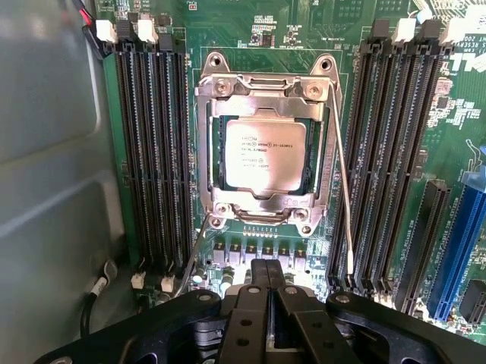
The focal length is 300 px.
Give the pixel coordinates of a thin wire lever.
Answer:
(344, 174)

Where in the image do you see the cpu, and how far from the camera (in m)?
[265, 155], 0.163 m

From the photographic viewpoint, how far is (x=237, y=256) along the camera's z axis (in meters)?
0.19

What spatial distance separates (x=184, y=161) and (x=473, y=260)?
0.19 m

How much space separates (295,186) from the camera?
6.64 inches

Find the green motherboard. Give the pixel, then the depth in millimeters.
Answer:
(265,35), 149 millimeters

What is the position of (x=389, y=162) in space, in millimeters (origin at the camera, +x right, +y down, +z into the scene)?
(80, -12, 161)

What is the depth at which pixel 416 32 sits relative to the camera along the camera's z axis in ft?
0.42

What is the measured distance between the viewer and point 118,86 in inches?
6.41

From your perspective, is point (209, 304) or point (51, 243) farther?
point (51, 243)

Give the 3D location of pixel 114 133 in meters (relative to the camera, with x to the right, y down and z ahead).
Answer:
(-0.076, -0.031, 0.176)

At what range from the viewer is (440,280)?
0.18 m

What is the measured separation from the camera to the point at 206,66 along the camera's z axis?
15.7cm

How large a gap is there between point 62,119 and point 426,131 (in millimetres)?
184

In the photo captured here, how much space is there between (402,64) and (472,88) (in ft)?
0.13

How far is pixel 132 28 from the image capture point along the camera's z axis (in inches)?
5.54

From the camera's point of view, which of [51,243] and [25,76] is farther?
[51,243]

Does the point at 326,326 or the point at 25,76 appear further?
the point at 25,76

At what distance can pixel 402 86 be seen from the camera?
147mm

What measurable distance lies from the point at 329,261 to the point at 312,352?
12.4 centimetres
